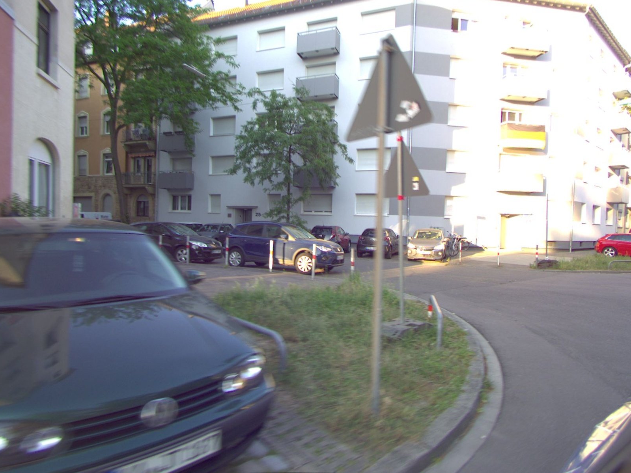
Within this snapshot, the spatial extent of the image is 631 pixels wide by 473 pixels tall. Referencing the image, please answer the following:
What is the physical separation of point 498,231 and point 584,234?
7296 mm

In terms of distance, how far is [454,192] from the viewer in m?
25.4

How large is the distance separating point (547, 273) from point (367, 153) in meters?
13.7

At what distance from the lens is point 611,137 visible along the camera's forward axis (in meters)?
31.9

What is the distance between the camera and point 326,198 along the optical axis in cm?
2629

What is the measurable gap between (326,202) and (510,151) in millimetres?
12228

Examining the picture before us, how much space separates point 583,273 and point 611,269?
8.93 feet

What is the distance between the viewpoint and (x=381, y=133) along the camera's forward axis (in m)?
2.92

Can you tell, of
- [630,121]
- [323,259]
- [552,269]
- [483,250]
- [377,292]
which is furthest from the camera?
[630,121]

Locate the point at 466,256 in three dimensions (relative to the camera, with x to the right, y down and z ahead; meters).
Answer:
(7.41, 0.94, 19.74)

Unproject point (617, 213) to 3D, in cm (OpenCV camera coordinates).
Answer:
(2527, -183, 3425)

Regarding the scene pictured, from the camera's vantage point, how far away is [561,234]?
87.2 ft

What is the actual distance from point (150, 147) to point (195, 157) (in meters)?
4.27

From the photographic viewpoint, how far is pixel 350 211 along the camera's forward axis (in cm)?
2543

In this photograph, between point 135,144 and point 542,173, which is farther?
point 135,144

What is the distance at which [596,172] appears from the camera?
29478 mm

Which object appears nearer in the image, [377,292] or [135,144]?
[377,292]

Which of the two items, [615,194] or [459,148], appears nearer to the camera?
[459,148]

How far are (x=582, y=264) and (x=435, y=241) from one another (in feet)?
18.6

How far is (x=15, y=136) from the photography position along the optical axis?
903 centimetres

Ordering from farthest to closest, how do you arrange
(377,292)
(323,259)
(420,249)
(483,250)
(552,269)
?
(483,250) > (420,249) > (552,269) > (323,259) > (377,292)

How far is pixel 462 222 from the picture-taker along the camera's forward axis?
22.1m

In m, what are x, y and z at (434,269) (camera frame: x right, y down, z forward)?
(4.25, 1.14, 14.29)
